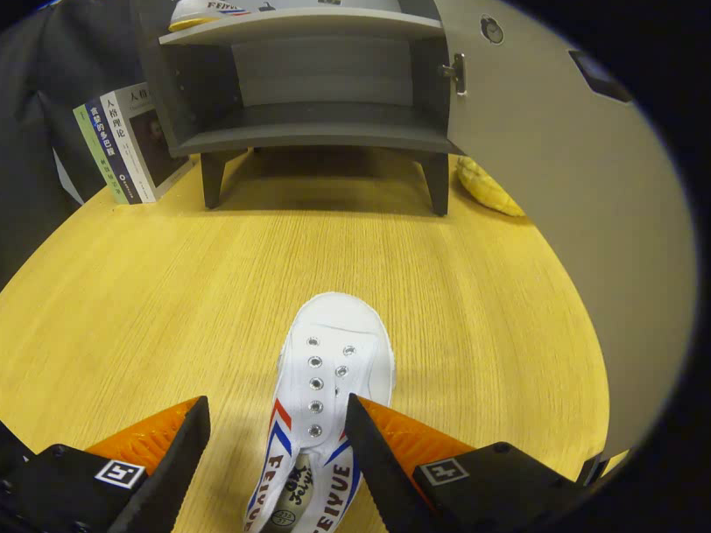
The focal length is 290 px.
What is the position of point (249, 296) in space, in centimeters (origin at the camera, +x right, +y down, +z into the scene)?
(-9.5, 3.1, 24.5)

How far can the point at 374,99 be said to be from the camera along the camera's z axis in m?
0.46

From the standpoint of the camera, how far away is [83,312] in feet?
0.68

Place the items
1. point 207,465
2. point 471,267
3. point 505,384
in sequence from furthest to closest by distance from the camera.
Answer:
point 471,267
point 505,384
point 207,465

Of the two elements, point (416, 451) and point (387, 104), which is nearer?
point (416, 451)

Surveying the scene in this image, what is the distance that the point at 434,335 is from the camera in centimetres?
22.9

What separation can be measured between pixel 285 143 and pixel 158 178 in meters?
0.26

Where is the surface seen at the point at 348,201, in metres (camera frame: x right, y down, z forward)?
(-0.005, -0.095, 0.361)

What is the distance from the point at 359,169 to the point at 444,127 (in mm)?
167

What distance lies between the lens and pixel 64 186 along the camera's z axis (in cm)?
49.5

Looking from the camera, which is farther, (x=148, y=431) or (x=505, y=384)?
(x=505, y=384)

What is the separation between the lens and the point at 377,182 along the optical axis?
15.95 inches

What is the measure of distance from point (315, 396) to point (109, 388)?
0.627 ft

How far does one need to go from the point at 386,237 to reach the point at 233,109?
1.253 feet

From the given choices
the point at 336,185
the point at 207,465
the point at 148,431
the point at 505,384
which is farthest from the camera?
the point at 336,185

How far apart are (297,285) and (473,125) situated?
0.24 metres

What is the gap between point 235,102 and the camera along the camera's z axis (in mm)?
407

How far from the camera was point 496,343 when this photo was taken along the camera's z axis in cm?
22.6

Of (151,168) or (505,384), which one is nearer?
(505,384)

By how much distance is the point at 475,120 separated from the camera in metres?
0.20

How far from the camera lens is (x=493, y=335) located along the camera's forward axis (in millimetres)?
231

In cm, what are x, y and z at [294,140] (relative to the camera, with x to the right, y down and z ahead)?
(-5.4, -15.0, 26.6)

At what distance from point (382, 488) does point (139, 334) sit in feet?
0.82
